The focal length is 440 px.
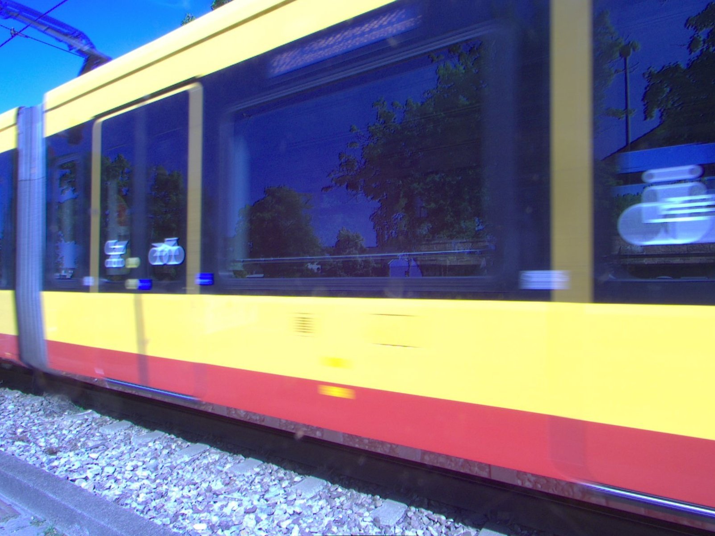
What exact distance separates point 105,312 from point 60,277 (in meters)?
0.89

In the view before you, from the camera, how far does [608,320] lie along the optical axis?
72.7 inches

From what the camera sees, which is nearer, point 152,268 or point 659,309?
point 659,309

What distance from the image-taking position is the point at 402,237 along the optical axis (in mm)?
2677

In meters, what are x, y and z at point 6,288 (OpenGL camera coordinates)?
(-4.09, -0.23, -5.19)

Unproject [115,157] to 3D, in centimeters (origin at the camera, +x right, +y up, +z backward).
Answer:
(-218, 96, -402)

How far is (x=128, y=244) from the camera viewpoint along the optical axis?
3.73 m

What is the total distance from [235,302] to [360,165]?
1318 millimetres

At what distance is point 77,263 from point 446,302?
148 inches

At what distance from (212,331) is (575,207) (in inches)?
98.9

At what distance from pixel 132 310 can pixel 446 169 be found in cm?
344

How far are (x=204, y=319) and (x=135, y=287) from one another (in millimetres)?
886

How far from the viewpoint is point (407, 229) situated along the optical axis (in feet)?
7.63

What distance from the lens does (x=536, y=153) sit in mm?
2022

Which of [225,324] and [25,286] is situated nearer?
[225,324]

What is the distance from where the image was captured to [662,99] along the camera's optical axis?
1792 mm

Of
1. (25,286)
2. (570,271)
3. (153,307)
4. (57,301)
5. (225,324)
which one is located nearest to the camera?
(570,271)

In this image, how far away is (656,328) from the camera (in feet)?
5.69

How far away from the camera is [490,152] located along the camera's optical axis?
7.07 ft

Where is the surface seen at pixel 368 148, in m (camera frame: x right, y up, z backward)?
(0.06, 0.64, -2.45)

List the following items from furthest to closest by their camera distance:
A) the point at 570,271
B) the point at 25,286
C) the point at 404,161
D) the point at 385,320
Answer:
the point at 25,286, the point at 404,161, the point at 385,320, the point at 570,271

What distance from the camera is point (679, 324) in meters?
1.71

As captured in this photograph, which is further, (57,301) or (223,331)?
(57,301)
